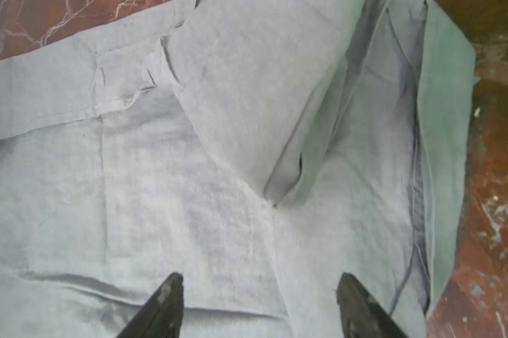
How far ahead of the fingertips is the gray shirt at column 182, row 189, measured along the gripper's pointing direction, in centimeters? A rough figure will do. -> 13
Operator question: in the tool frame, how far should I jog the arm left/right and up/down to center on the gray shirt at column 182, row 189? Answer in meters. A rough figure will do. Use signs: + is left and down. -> [0.07, 0.05]
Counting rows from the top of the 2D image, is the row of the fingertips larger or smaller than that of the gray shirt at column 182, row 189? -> larger
